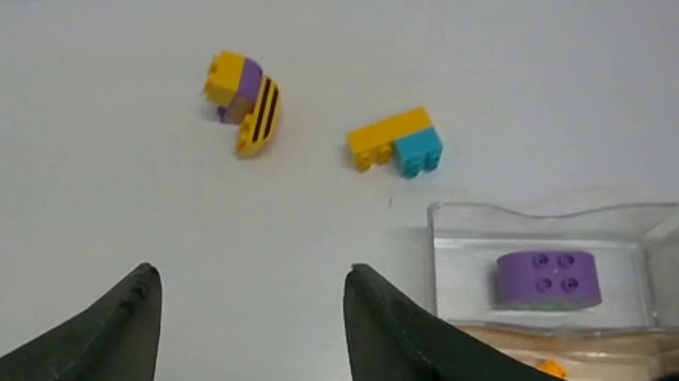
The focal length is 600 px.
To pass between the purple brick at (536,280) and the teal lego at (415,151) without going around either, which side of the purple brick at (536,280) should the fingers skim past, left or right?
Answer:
left
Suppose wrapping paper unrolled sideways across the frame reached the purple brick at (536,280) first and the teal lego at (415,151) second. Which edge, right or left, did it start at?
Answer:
right
